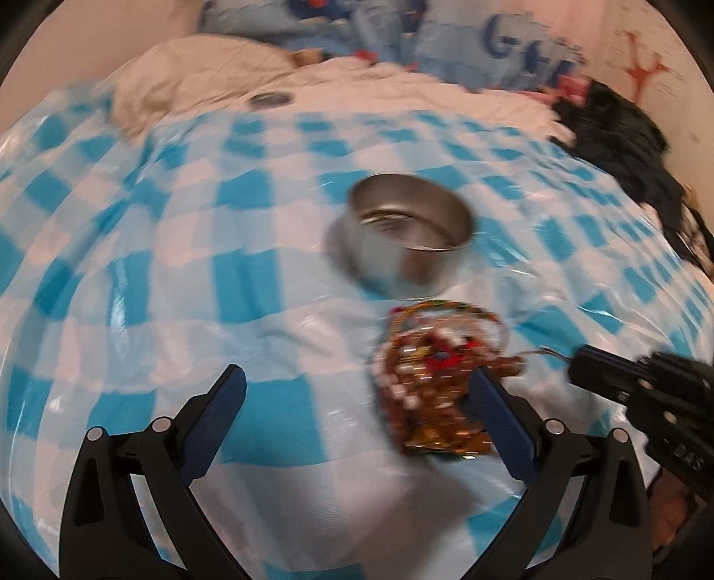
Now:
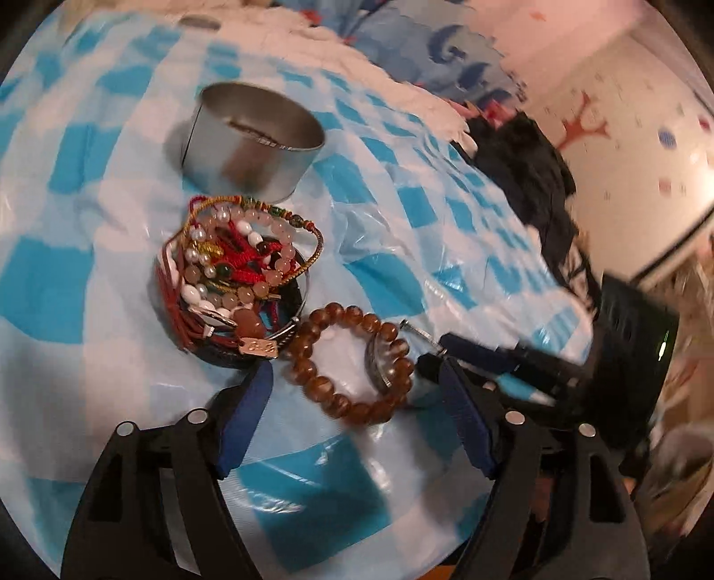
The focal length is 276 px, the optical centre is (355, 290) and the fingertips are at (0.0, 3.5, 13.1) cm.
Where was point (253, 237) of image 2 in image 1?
[452, 339]
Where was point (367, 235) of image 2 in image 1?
[528, 294]
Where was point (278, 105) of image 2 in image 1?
[421, 188]
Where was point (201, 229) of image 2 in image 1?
[408, 346]
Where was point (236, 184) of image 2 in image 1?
[413, 282]
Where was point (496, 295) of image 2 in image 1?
[636, 307]
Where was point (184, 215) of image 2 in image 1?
[379, 327]
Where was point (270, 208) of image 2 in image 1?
[456, 305]
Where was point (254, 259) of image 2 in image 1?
[459, 359]
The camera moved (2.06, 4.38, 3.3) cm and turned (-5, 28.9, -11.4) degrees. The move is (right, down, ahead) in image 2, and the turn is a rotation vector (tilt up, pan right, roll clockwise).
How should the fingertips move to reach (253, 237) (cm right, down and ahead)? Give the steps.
In image 1: (452, 339)
Lens distortion: too large to triangulate
Estimated depth ≈ 13.2 cm
Right of the camera ≈ -5.2 cm
Down from the camera ≈ -2.7 cm
From the fingertips = (right, down, depth) − fingertips = (-5.2, -2.7, 13.2) − (0.0, 3.5, 13.1) = (-5.2, -6.2, 0.1) cm
Would the fingertips close on that exact spot? no
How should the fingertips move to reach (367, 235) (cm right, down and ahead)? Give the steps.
In image 1: (528, 294)
Lens distortion: too large to triangulate
Estimated depth ≈ 21.0 cm
Right of the camera = (x − centre x) × depth / focal length = (367 − 355) × 21.0 / 276 = 0.9 cm
Down from the camera = (y − centre y) × depth / focal length = (235 − 290) × 21.0 / 276 = -4.2 cm
From the fingertips = (right, down, depth) − fingertips = (0.9, -4.2, 21.0) − (0.0, 3.5, 13.1) = (0.9, -7.7, 7.9) cm
Would the fingertips close on that exact spot? no
